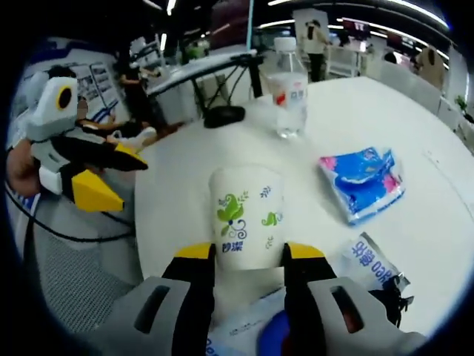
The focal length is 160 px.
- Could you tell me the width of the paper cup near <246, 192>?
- Approximately 54 millimeters.
